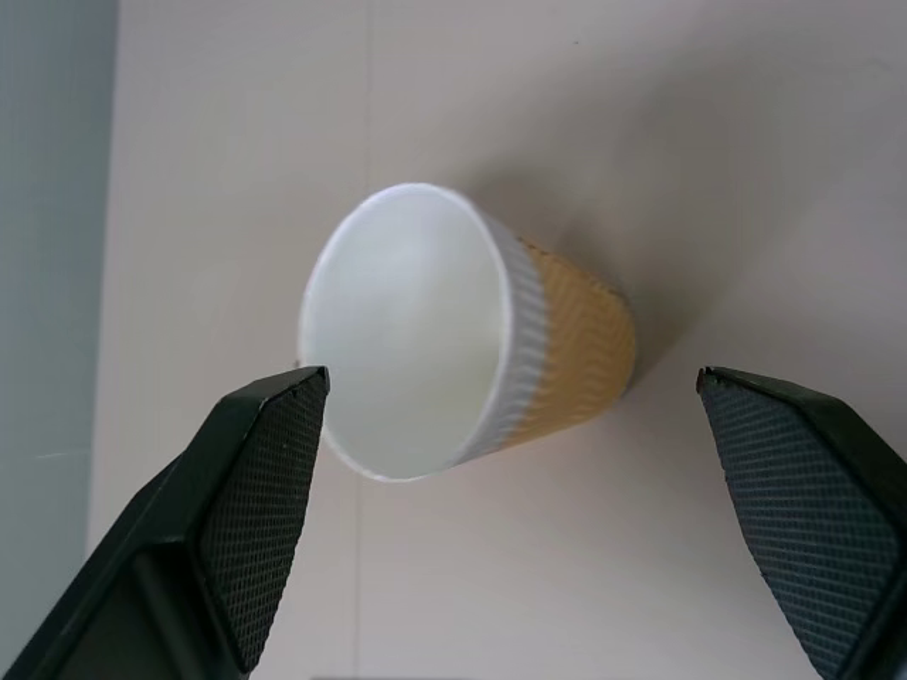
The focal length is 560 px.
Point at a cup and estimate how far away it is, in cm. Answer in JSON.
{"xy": [520, 361], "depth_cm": 11.8}
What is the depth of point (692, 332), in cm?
17.4
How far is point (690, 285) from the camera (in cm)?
17.6
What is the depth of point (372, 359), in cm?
16.1
